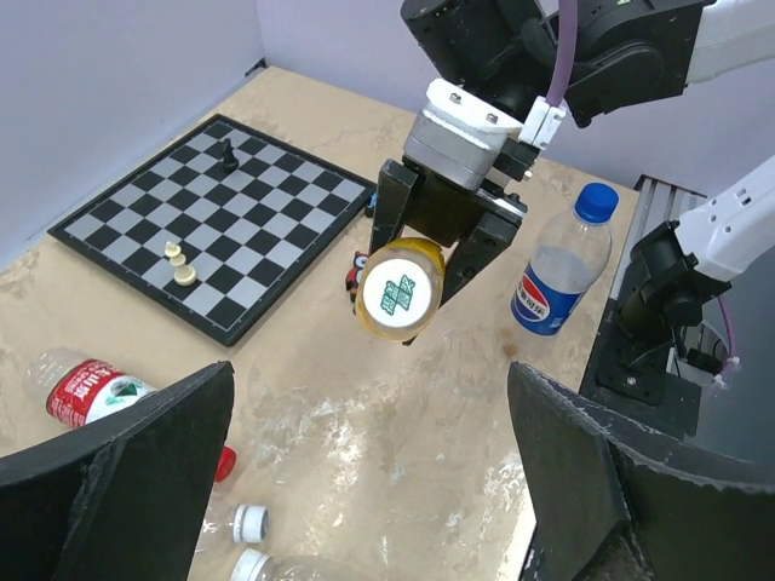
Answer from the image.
**Question:** What's the camera depth reading for the yellow bottle? Use mm.
**Answer:** Looks like 200 mm.

**Question:** Any idea how wide the white cap at pixel column 251, row 517 is? Use mm.
**Answer:** 27 mm

**Question:** Length of the straight line joining the white cap at pixel column 251, row 517 and the yellow bottle at pixel column 402, row 279? Use mm.
**Answer:** Straight line: 311 mm.

